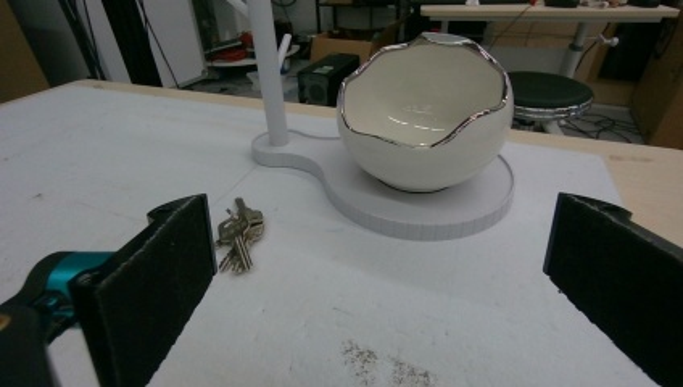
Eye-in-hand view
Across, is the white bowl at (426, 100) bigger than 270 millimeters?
No.
